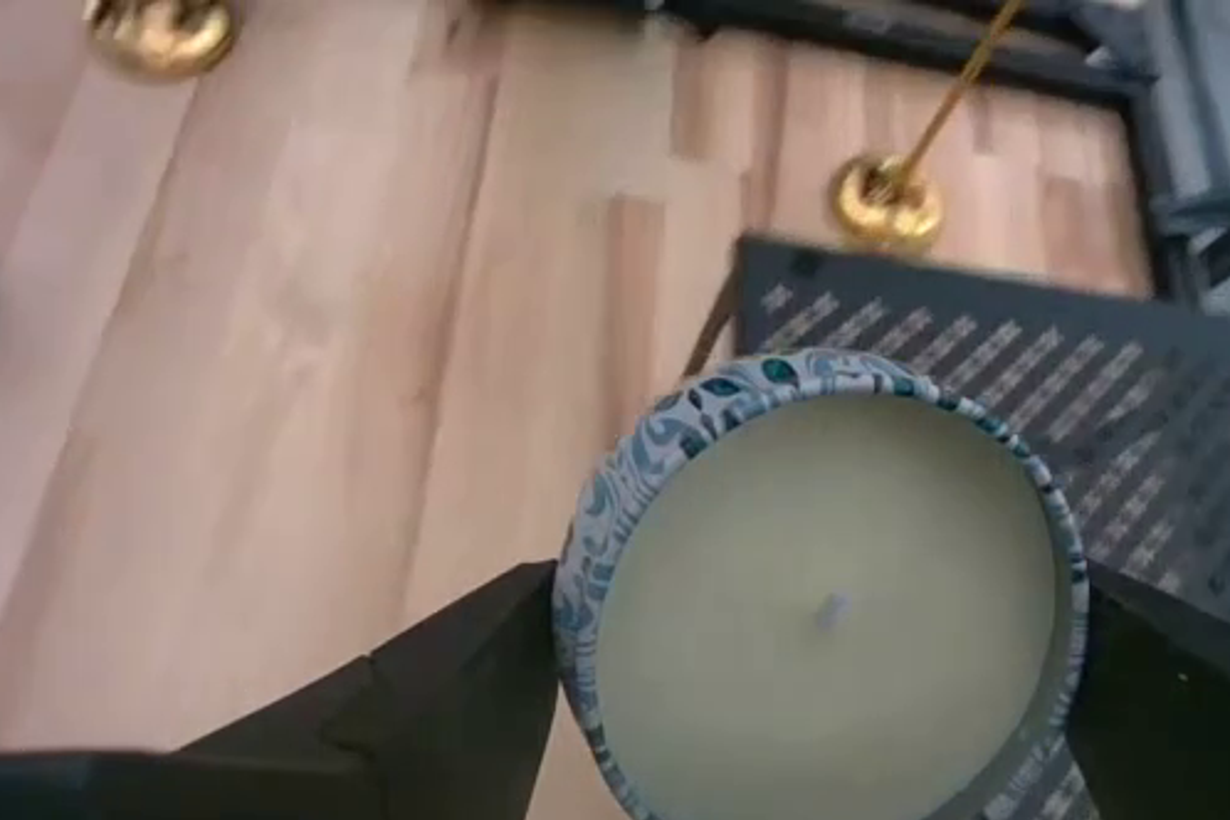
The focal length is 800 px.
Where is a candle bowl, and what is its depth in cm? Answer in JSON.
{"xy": [823, 591], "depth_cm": 9.3}
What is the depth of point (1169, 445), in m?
0.267
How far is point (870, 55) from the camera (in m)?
0.495
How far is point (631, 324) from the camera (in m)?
0.392
